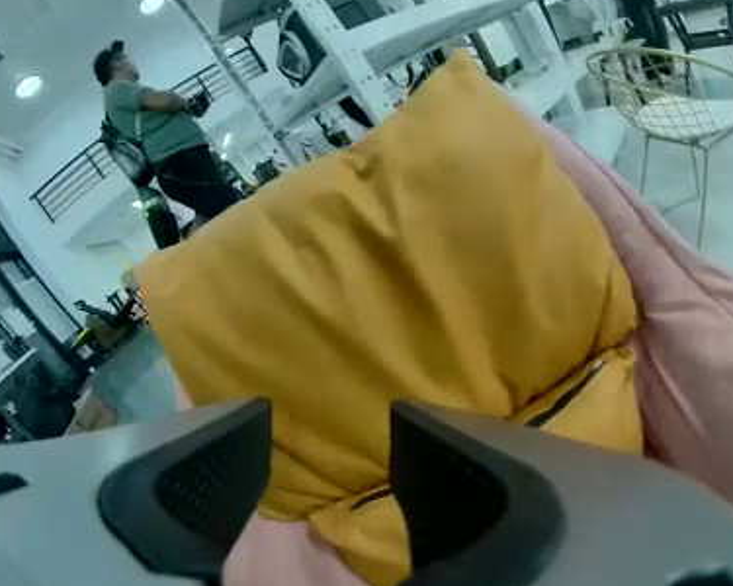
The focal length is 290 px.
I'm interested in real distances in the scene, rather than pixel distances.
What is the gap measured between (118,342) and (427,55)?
17.946 feet

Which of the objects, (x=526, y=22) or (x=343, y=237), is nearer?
(x=343, y=237)

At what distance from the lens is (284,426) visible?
0.26 metres

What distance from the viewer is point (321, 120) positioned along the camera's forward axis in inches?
178.20

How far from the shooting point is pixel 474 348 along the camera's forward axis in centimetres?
25.2

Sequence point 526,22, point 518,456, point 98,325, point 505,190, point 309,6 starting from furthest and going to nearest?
1. point 98,325
2. point 526,22
3. point 309,6
4. point 505,190
5. point 518,456

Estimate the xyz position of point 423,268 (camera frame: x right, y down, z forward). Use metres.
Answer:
(0.046, -0.019, 0.237)

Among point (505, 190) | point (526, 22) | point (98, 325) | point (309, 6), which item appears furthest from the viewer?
point (98, 325)

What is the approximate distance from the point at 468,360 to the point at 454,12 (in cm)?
80.7

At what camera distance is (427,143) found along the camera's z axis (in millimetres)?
239

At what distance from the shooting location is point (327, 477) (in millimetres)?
272

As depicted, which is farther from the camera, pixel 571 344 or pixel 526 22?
pixel 526 22

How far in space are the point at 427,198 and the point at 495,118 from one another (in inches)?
4.57

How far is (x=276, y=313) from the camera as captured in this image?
25.6 cm

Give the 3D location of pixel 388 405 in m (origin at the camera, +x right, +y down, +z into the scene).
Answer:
(0.020, 0.100, 0.258)

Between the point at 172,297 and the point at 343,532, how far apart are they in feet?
0.95

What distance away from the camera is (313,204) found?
261 millimetres

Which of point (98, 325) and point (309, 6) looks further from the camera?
point (98, 325)

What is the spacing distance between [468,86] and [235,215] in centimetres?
28.3

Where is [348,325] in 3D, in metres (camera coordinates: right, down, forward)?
(-0.015, 0.028, 0.250)

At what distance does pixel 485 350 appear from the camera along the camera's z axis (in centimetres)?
25.4

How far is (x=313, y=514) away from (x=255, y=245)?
288mm

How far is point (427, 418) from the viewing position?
88 millimetres
